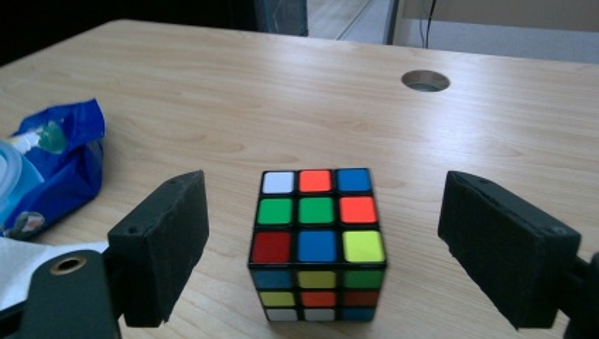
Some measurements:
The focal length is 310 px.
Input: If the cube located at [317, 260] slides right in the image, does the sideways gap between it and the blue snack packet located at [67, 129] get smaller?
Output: no
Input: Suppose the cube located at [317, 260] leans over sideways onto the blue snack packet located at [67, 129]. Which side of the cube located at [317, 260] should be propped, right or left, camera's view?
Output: left
